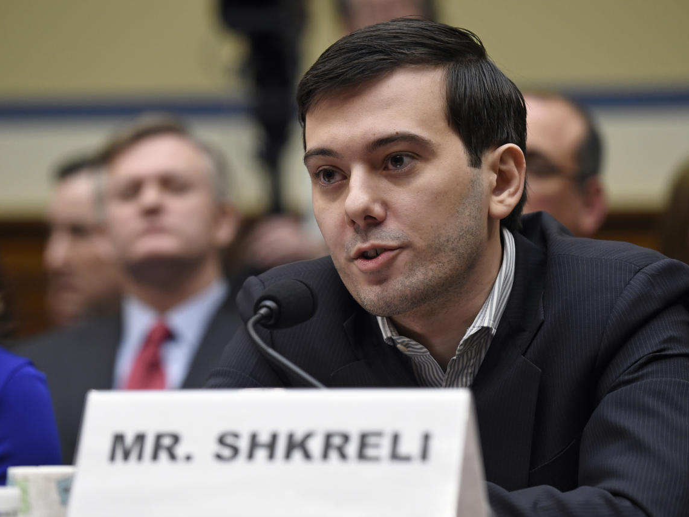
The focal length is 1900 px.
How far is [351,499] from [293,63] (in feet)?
17.9

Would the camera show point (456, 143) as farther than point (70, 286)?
No

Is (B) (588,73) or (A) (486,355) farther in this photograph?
(B) (588,73)

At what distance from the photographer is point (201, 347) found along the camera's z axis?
537cm

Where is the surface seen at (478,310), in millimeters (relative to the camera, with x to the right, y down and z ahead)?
(221, 86, 3137)

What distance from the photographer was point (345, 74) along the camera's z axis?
9.42 ft

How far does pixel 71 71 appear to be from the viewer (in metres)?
10.7

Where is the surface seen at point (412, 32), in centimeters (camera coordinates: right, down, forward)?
(11, -36, 299)

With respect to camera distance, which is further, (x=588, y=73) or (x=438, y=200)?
(x=588, y=73)

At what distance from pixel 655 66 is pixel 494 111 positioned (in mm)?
6858

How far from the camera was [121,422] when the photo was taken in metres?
2.10

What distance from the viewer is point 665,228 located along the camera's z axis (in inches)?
230

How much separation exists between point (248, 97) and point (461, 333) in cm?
467

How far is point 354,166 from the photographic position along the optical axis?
284cm

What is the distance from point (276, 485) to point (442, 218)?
1000mm

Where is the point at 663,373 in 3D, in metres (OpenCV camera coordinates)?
(0.46, 0.17, 2.75)

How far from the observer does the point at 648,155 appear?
32.0 feet

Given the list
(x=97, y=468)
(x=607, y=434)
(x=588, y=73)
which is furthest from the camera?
(x=588, y=73)

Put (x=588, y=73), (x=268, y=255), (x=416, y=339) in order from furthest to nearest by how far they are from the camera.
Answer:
1. (x=588, y=73)
2. (x=268, y=255)
3. (x=416, y=339)

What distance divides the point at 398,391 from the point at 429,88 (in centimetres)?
101

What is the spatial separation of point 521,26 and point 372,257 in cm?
740

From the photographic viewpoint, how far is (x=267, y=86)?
7314mm

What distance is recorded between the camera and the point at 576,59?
393 inches
